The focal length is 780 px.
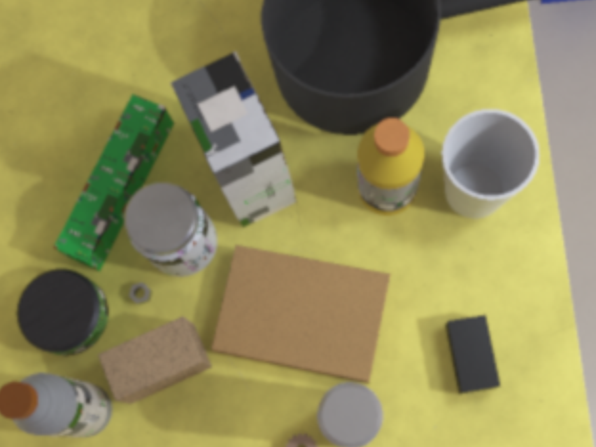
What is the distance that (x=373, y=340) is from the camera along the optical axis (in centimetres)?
73.7

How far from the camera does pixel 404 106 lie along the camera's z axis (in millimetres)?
796

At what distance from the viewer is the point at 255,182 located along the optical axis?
2.322ft

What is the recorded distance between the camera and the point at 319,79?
0.839m

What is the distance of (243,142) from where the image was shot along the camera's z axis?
65.5 cm

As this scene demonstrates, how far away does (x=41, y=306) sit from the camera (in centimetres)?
76.1

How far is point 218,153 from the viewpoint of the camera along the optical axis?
0.654m

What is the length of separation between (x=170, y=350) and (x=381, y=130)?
0.914 ft

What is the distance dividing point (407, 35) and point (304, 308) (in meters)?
0.316

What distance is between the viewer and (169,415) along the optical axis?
29.71 inches

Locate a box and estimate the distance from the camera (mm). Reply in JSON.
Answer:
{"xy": [155, 361], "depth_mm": 719}

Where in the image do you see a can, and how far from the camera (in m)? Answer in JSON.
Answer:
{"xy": [350, 415], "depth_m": 0.610}

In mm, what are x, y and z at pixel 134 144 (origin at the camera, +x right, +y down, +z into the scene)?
(-165, -79, 794)

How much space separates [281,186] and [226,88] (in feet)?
0.387

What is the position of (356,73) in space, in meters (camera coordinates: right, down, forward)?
(0.061, -0.157, 0.838)

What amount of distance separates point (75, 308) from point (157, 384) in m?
0.114

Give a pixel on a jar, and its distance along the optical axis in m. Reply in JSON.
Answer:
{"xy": [170, 228], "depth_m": 0.710}
